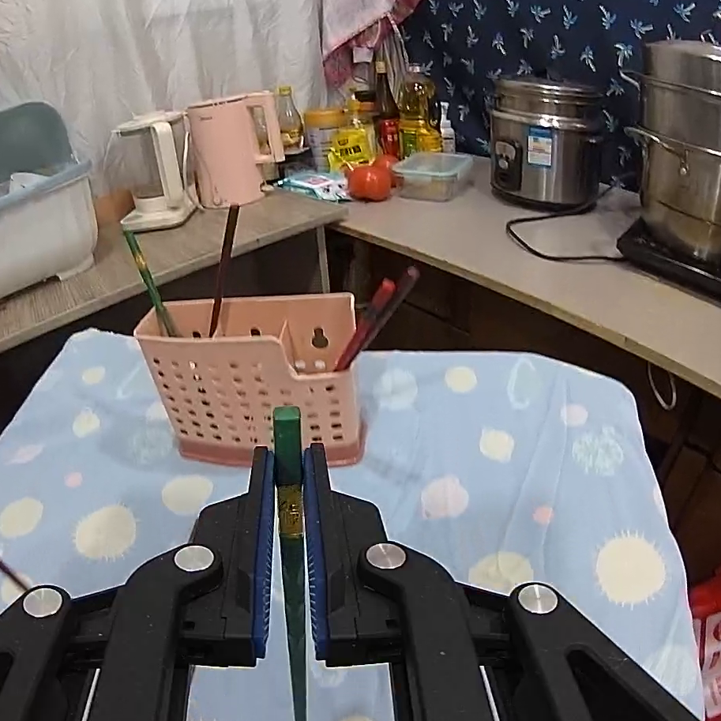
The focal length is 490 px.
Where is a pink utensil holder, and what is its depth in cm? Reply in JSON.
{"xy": [272, 354], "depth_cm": 38.2}
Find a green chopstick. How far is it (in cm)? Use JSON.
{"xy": [289, 475], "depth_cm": 11.9}
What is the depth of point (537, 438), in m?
0.414
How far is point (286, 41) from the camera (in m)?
1.094
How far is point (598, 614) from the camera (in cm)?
25.9
